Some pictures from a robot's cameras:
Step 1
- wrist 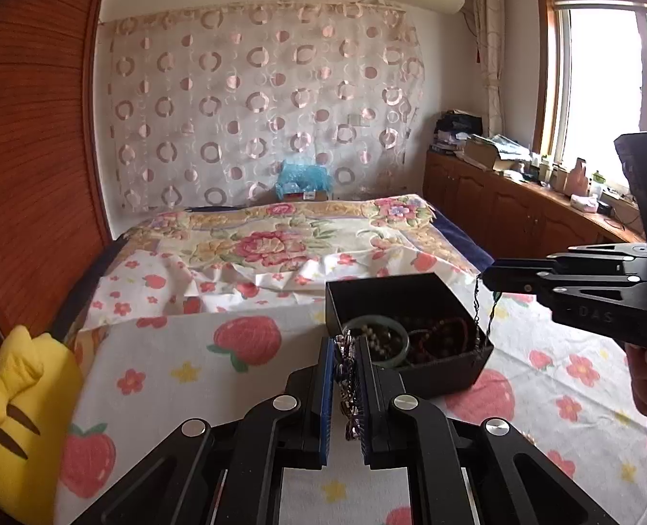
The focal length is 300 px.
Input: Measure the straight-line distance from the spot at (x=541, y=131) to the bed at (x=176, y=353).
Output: 85.3 inches
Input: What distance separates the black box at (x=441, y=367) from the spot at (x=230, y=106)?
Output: 78.5 inches
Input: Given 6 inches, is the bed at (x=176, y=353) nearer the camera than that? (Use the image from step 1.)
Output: no
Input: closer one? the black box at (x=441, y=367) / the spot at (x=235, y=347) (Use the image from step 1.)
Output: the black box at (x=441, y=367)
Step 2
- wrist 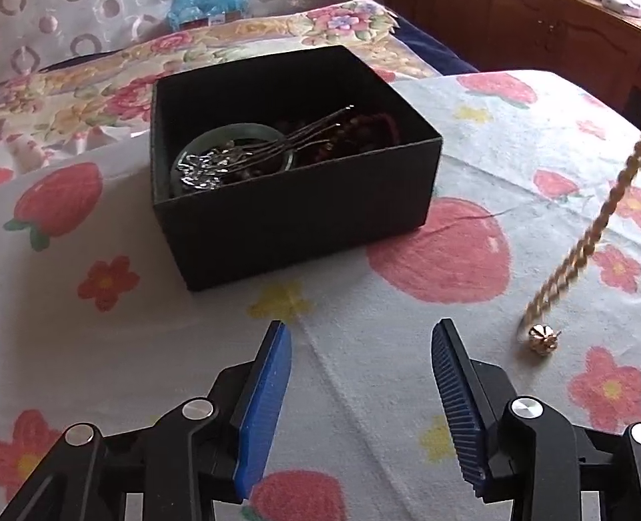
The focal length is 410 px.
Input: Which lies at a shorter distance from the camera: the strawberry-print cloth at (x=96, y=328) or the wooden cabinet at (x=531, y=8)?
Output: the strawberry-print cloth
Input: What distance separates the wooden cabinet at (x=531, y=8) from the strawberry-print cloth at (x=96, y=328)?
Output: 63.1 inches
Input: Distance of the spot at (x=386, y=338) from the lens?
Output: 6.8 inches
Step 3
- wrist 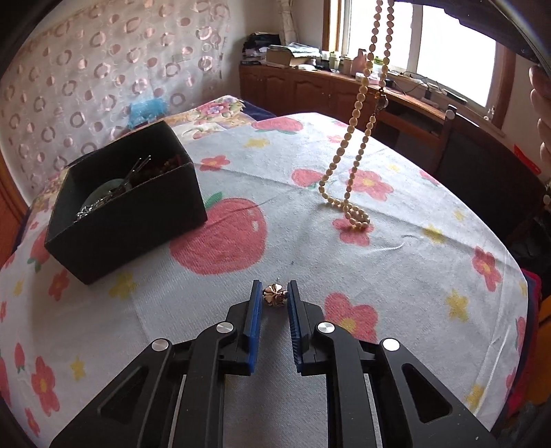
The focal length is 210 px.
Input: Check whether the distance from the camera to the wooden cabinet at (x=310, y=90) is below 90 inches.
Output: yes
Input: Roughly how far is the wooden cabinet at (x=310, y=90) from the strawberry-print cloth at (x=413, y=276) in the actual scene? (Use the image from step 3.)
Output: 60.5 inches
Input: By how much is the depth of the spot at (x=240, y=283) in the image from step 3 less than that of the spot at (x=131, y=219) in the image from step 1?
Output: 68.3 inches
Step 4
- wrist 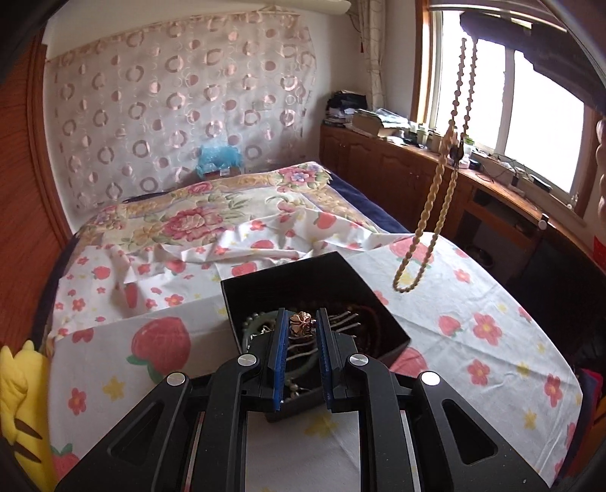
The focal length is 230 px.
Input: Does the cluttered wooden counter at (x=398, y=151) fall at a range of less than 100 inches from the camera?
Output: yes
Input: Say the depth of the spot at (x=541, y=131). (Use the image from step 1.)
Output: 55.5 inches
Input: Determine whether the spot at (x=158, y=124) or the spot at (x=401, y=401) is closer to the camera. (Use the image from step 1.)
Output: the spot at (x=401, y=401)
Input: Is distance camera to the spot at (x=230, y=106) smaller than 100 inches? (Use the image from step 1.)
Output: yes
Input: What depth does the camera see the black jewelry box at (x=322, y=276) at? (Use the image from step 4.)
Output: 9.9 inches
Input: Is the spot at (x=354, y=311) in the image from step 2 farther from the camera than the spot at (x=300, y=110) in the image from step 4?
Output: no
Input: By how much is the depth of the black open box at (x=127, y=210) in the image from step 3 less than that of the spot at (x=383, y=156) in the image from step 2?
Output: 2.1 inches
